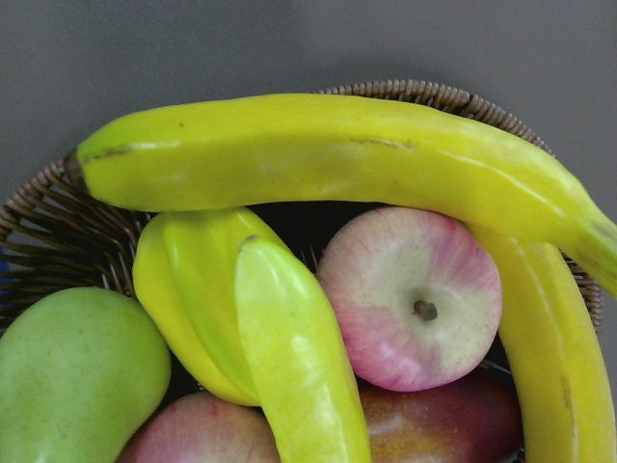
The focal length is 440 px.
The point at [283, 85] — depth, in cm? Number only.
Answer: 23.4
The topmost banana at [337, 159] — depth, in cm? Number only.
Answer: 16.4
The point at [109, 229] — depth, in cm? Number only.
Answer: 21.3
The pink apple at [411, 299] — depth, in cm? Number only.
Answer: 17.8
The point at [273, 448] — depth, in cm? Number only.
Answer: 18.7
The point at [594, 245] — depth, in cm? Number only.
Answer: 15.8
